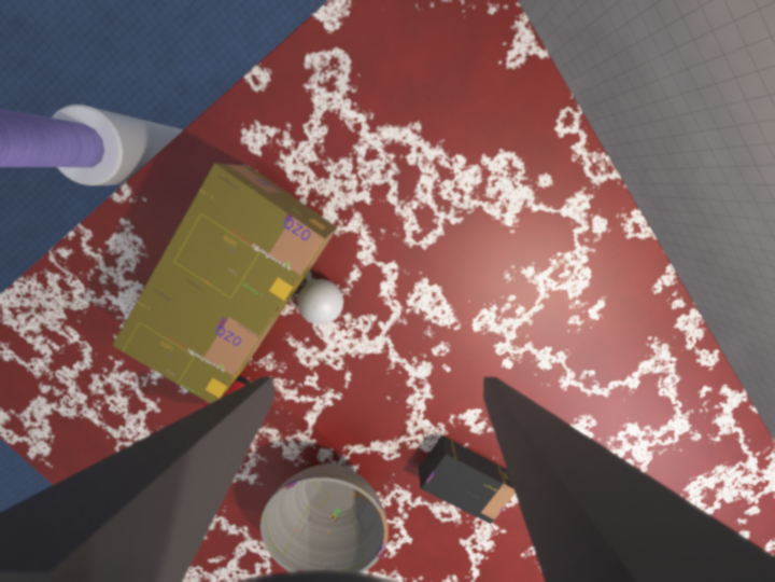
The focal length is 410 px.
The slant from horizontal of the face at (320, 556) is 67°.
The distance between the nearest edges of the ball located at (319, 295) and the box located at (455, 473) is 23.9 centimetres.
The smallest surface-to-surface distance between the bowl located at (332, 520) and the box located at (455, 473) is 5.7 centimetres.
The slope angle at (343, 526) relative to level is 53°.
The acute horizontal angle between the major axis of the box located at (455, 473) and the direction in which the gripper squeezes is 31°.
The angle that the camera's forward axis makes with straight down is 15°.
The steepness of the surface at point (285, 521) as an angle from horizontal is 60°.
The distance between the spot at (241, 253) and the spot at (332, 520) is 44.1 centimetres.
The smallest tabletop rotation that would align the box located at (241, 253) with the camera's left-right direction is 55°.
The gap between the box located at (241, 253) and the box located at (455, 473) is 29.0 centimetres.
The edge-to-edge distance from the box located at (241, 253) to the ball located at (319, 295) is 0.7 centimetres.
